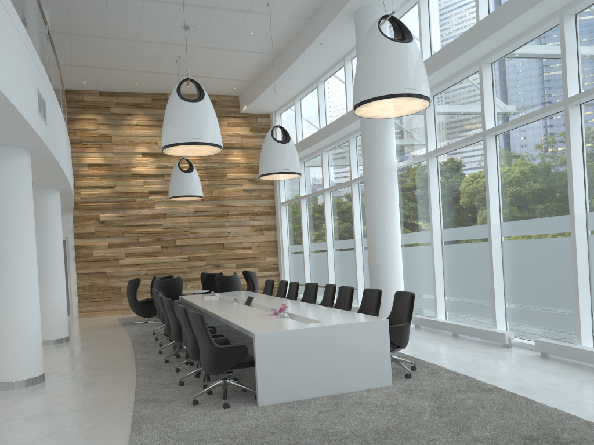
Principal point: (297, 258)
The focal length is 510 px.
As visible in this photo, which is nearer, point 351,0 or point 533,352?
point 533,352

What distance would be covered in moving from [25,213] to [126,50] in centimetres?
739

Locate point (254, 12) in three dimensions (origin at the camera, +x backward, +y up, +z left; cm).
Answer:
(-1094, 523, 89)

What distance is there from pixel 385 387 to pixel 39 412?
3.66m

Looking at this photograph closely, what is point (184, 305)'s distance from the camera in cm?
1124

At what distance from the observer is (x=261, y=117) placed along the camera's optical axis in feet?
54.8

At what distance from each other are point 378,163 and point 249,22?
181 inches

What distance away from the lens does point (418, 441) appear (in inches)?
155

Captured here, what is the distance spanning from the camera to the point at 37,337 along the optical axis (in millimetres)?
6764

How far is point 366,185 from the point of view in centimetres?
998

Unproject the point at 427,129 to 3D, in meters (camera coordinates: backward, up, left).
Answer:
(-9.24, 2.31, -2.34)

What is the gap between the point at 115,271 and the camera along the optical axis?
15.3 meters

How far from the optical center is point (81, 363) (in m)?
8.02

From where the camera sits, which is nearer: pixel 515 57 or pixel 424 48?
pixel 515 57

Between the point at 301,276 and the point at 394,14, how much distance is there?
8054 mm

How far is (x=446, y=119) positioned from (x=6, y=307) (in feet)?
24.2

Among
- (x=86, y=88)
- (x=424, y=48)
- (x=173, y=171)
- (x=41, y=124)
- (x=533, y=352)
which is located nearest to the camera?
(x=41, y=124)

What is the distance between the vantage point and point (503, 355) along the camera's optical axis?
22.4 ft

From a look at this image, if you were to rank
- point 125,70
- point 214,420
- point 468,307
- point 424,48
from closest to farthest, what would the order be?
point 214,420 → point 468,307 → point 424,48 → point 125,70

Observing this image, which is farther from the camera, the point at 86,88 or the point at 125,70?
the point at 86,88

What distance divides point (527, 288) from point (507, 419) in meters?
3.48

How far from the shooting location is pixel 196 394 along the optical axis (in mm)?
5281

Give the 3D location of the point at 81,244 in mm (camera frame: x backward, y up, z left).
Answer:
(-15070, 390, 6313)
